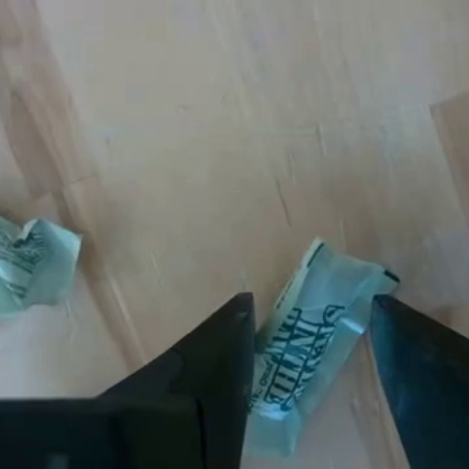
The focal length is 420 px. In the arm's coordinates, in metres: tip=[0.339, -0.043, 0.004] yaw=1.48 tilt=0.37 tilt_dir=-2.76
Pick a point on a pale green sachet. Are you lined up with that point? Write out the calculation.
Pale green sachet: pixel (313, 330)
Where the gripper would land: (316, 311)
Offset right in the picture ~ -0.001 m
Offset up in the picture ~ -0.003 m
Picture right, in the arm's axes = (cos(yaw), sin(yaw)) = (cos(1.48), sin(1.48)) = (0.091, 0.996)
Picture up, in the arm's axes = (-sin(yaw), cos(yaw)) = (-0.996, 0.091)
Move = offset right * picture right + offset up * picture up = -0.001 * (0.091, 0.996) + (-0.003) * (-0.996, 0.091) = (0.003, -0.001) m
New position = tip + move = (0.339, -0.043) + (0.003, -0.001) = (0.342, -0.044) m
Distance to move = sqrt(0.003**2 + (-0.001)**2) = 0.003 m
Lined up (within 0.02 m)? 0.003 < 0.02, so yes
